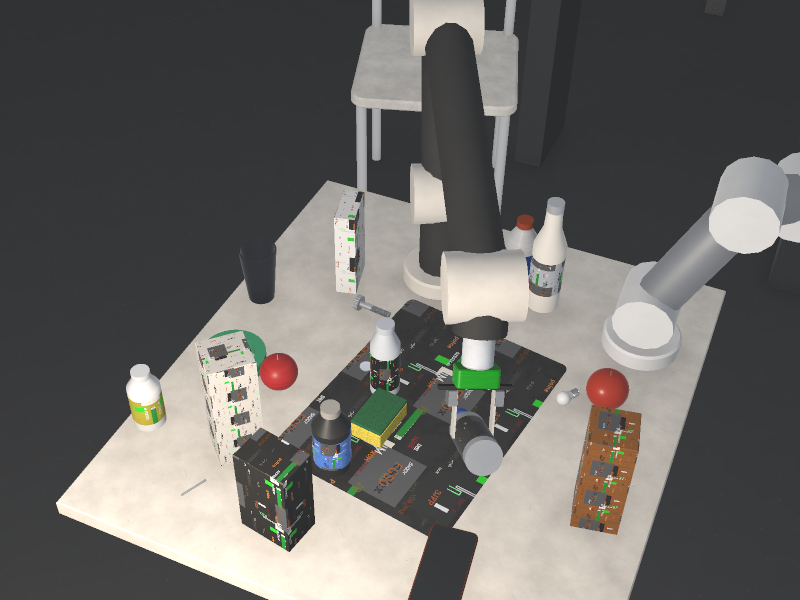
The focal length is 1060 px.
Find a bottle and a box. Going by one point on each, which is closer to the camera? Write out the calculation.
Bottle: at (548, 260), depth ≈ 185.0 cm
Box: at (275, 488), depth ≈ 145.6 cm
Comparison: 145.6 < 185.0
Closer: box
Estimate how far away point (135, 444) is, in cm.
169.0
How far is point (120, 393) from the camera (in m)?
2.597
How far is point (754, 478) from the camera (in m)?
2.435
